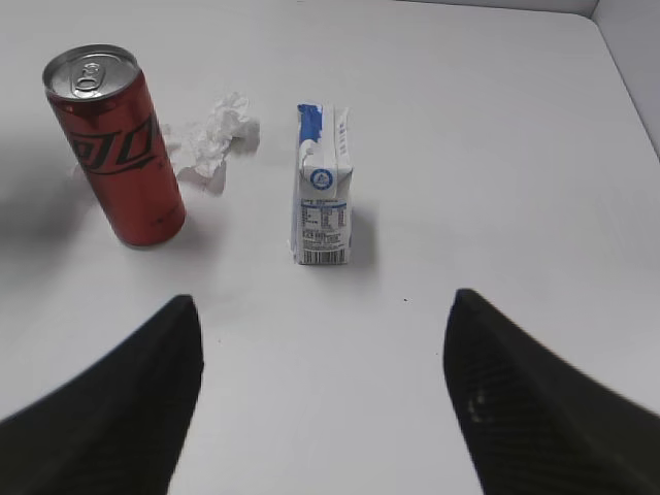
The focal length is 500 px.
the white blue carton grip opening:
35 mm
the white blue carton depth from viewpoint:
331 mm
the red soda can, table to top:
141 mm
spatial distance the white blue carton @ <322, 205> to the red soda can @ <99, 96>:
144 mm
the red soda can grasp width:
54 mm
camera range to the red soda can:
284 mm
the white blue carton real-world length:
117 mm
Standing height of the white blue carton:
103 mm
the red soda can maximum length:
145 mm
